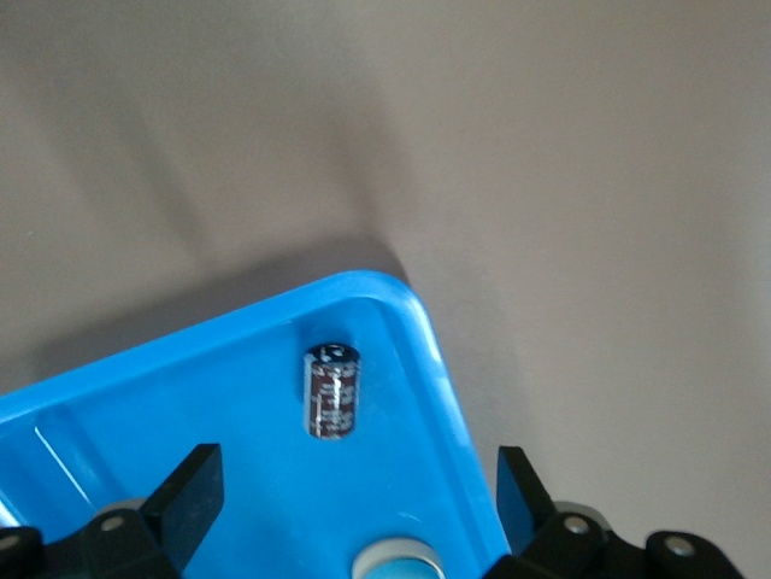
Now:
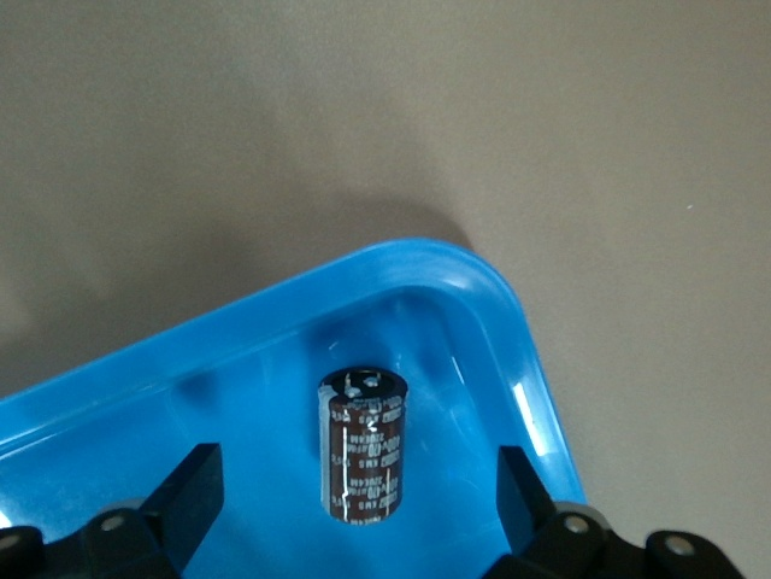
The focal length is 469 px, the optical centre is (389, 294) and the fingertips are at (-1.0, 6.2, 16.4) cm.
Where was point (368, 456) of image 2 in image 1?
[333, 397]
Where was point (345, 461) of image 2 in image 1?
[319, 399]
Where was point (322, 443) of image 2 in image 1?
[305, 388]
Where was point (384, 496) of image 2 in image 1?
[343, 423]
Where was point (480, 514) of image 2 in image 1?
[409, 443]
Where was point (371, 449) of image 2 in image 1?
[336, 393]
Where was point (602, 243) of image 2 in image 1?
[489, 269]
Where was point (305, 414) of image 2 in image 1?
[294, 370]
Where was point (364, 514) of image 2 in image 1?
[330, 433]
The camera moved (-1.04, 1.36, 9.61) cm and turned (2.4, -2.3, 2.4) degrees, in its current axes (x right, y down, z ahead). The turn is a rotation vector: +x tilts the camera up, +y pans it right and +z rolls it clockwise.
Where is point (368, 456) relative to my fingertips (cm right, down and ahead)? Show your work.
In image 1: (333, 397)
Lens distortion: small
Without the rotation = (333, 397) rotated by (-2.4, 2.3, -2.4) degrees = (356, 419)
Parallax in y = 419 - 456 = -37 px
Pixels from centre = 419 - 294 = 125 px
Depth = (focal length * move down - pixels from centre * move ahead) / parallax = (469 * 1.36 - 125 * 9.61) / (-37) = (637.84 - 1201.25) / (-37) = -563.41 / (-37) = 15.2 cm
Right of the camera = (x - centre x) * depth / focal length = (368 - 389) * 15.2 / 469 = -0.7 cm
Down from the camera = (y - centre y) * depth / focal length = (456 - 294) * 15.2 / 469 = 5.3 cm
From the fingertips = (right, down, depth) - fingertips = (-0.7, 5.3, 15.2) - (-1.0, 6.2, 16.4) = (0.3, -0.9, -1.2) cm
Between the fingers? maybe
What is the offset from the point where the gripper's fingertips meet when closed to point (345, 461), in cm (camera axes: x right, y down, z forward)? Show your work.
In image 1: (319, 399)
Lens distortion: small
Without the rotation = (319, 399) rotated by (-2.4, 2.3, -2.4) degrees = (342, 422)
Parallax in y = 422 - 461 = -39 px
Pixels from centre = 422 - 294 = 128 px
Depth = (focal length * move down - pixels from centre * move ahead) / parallax = (469 * 1.36 - 128 * 9.61) / (-39) = (637.84 - 1230.08) / (-39) = -592.24 / (-39) = 15.2 cm
Right of the camera = (x - centre x) * depth / focal length = (345 - 389) * 15.2 / 469 = -1.4 cm
Down from the camera = (y - centre y) * depth / focal length = (461 - 294) * 15.2 / 469 = 5.4 cm
From the fingertips = (right, down, depth) - fingertips = (-1.4, 5.4, 15.2) - (-1.0, 6.2, 16.4) = (-0.4, -0.8, -1.2) cm
Between the fingers? yes
